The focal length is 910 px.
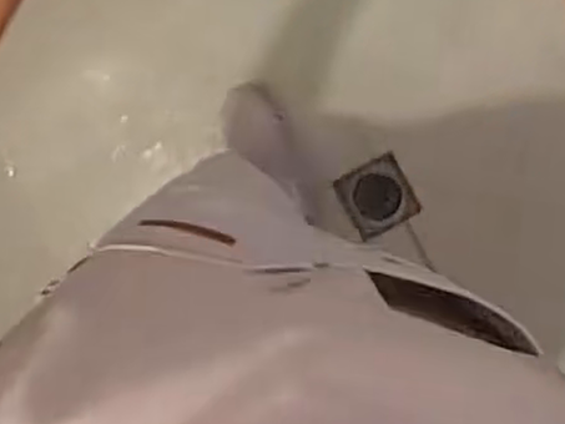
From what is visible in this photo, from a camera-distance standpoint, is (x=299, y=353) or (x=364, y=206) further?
(x=364, y=206)

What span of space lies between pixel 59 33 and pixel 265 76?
29.6cm

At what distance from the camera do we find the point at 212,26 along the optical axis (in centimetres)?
135.5

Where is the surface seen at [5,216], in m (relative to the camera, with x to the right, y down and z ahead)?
(-0.394, 0.006, 1.361)

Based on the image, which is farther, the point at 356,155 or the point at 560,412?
the point at 356,155

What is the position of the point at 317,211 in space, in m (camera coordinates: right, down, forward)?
(0.054, -0.001, 1.380)

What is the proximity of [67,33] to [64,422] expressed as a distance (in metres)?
1.068

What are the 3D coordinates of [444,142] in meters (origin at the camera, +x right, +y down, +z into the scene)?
(0.241, -0.103, 1.336)

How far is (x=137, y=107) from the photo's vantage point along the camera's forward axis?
137.2 centimetres

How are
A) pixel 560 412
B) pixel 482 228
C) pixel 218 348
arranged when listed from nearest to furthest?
pixel 560 412 < pixel 218 348 < pixel 482 228

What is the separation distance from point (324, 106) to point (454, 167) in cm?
21.8

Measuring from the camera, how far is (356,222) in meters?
1.385

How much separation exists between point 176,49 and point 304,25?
0.191m

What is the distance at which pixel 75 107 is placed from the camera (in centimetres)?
135.4

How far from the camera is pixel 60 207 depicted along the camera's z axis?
4.522ft

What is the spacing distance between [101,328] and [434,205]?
0.991 m

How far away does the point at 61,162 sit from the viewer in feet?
4.487

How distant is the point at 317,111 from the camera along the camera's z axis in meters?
1.387

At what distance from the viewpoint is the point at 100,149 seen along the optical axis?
1376 mm

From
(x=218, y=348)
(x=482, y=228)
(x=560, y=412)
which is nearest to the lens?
(x=560, y=412)

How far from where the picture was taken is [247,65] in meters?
1.373

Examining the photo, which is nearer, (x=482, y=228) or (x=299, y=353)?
(x=299, y=353)

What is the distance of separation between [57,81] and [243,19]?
0.280 metres
